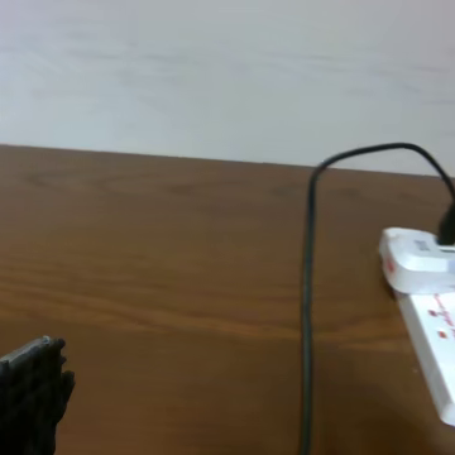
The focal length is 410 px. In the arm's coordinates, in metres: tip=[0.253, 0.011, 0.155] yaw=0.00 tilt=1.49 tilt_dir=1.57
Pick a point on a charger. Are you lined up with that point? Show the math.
Charger: pixel (305, 291)
Going straight down, the gripper lands: below the picture
Gap right in the picture ≈ 0.046 m
Gap up in the picture ≈ 0.232 m
Picture right, in the arm's axes = (cos(yaw), sin(yaw)) = (cos(0.00), sin(0.00)) = (1.000, 0.000)
Picture up, in the arm's axes = (-sin(yaw), cos(yaw)) = (0.000, 1.000)
Move = gap right × picture right + gap up × picture up = 0.046 × (1.000, 0.000) + 0.232 × (0.000, 1.000) = (0.046, 0.232) m
Goal = tip + move = (0.253, 0.011) + (0.046, 0.232) = (0.299, 0.243) m
Length of the move = √(0.046² + 0.232²) = 0.237 m
Lined up (within 0.02 m)? 0.237 ≥ 0.02, so no
